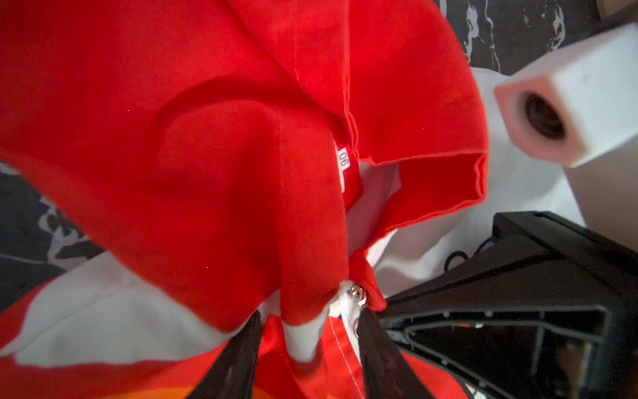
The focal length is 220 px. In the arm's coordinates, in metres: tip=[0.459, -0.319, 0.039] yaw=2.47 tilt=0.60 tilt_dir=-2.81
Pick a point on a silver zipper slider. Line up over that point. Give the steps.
Silver zipper slider: pixel (357, 293)
Where the gripper would land: (314, 321)
Gap right in the image ≈ 0.016 m
Gap up in the image ≈ 0.012 m
Image right, in the arm's axes = (cos(yaw), sin(yaw)) = (cos(2.47), sin(2.47)) = (-0.783, 0.622)
Image up, in the arm's axes = (-sin(yaw), cos(yaw)) = (-0.622, -0.783)
Move = gap right × image right + gap up × image up = 0.016 × (-0.783, 0.622) + 0.012 × (-0.622, -0.783) = (-0.020, 0.001) m
Target = tip + move = (0.459, -0.319) + (-0.020, 0.001) = (0.439, -0.318) m
Length of the move = √((-0.020)² + 0.001²) = 0.02002 m
Lined up before the move (within 0.02 m)? 0.02002 ≥ 0.02, so no
